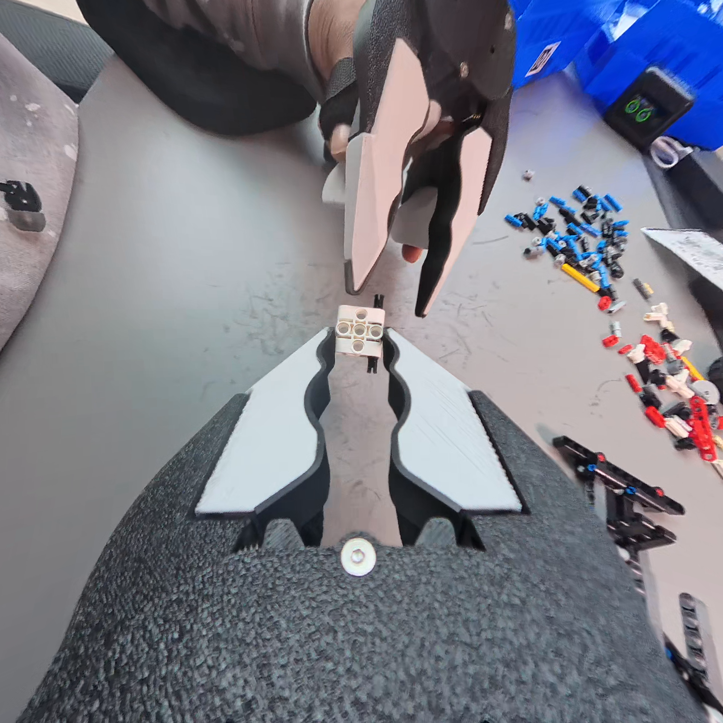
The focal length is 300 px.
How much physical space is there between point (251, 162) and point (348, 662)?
0.273 metres

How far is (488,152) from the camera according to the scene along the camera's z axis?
16.9cm

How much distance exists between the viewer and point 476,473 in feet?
0.231

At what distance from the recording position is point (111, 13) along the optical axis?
0.213m

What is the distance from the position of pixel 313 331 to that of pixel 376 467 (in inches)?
3.54

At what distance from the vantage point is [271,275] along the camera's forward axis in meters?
0.196

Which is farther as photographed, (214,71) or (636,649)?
(214,71)

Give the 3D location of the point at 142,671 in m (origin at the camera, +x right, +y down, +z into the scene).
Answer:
(-0.029, 0.041, 0.040)

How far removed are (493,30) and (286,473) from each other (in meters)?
0.219

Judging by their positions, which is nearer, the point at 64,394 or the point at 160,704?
the point at 160,704

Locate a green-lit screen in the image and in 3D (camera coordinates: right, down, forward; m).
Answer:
(649, 106), at (0.369, -0.327, 0.388)

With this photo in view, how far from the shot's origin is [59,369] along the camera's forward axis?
0.146 meters

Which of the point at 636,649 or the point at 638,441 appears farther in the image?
the point at 638,441

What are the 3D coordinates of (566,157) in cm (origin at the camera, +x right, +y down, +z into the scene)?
(24.1, -23.9, 35.7)

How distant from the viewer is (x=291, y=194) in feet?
0.733

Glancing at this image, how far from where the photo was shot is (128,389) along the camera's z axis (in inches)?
5.93

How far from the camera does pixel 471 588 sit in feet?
0.157

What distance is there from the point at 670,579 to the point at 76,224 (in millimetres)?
428
